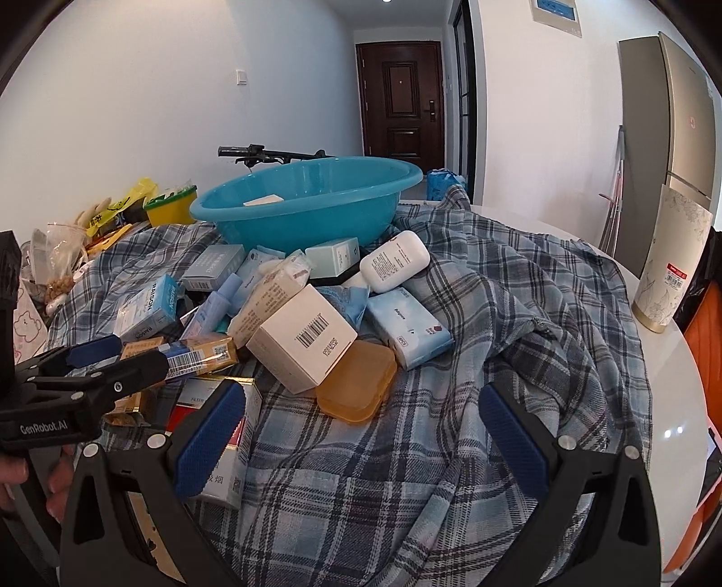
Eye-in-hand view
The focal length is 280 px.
[INFO] the plaid cloth at <451, 474>–the amber plastic case at <357, 384> distance (m): 0.083
[INFO] farther of the point at <302, 521> and the white barcoded box at <303, 339>: white barcoded box at <303, 339>
[INFO] the plaid cloth at <451, 474> distance from viewpoint (m): 0.118
[INFO] the point at <144, 376> to the white barcoded box at <303, 339> straight line (m): 0.101
[INFO] more distant of the point at <432, 165> / the amber plastic case at <357, 384>: point at <432, 165>
[INFO] depth at the point at <416, 110> (m): 3.262
